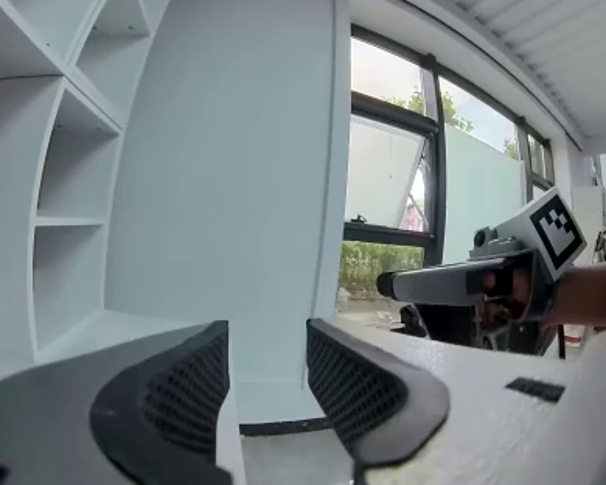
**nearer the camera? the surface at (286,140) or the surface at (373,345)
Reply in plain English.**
The surface at (373,345).

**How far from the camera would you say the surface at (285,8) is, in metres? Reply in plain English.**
It's about 0.896 meters away.

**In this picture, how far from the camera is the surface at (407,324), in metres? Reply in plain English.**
I'd estimate 1.643 meters.

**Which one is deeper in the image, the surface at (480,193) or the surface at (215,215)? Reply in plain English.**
the surface at (480,193)

